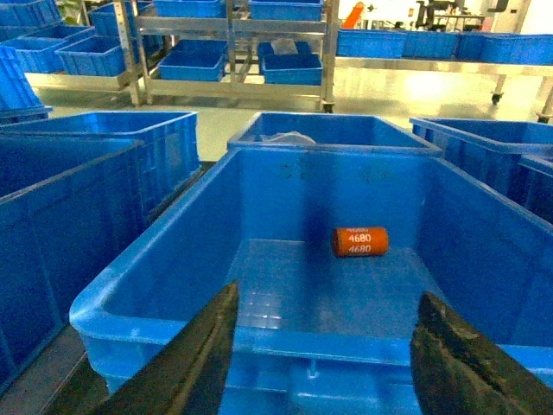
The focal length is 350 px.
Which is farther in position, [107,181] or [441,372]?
[107,181]

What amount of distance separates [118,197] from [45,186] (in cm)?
15.5

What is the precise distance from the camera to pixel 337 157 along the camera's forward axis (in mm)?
534

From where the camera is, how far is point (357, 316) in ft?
1.372

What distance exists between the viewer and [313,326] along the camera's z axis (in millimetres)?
401

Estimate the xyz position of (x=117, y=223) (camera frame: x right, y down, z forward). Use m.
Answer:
(-0.241, 0.012, 0.503)

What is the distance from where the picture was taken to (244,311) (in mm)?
424

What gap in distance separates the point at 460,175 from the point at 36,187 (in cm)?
47.3

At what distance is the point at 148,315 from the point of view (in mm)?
224

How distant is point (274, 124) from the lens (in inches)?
37.56

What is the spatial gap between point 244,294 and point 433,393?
38.8 cm

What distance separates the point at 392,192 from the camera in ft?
1.790

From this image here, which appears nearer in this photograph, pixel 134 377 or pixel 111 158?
pixel 134 377

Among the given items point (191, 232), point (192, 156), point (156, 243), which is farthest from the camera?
point (192, 156)

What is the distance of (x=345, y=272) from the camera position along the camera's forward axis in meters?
0.496

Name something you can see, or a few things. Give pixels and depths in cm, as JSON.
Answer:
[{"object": "cap", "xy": [359, 242], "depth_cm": 52.7}]

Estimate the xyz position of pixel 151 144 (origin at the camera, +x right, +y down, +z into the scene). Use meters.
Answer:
(-0.250, -0.135, 0.658)

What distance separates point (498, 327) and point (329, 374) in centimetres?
25.1
